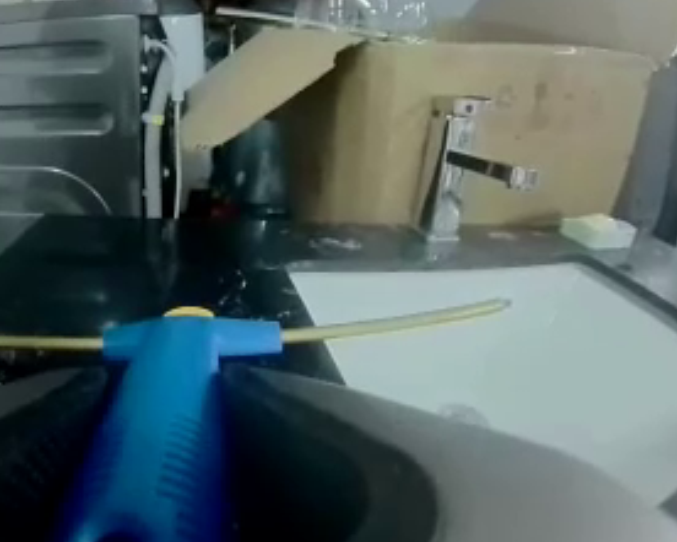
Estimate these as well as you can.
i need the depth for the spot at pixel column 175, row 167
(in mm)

544 mm

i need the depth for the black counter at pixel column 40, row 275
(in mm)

241 mm

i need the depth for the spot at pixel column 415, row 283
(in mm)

409 mm

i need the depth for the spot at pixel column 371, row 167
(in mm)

504 mm

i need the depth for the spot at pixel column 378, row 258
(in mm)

429 mm

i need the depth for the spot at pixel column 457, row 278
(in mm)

438 mm

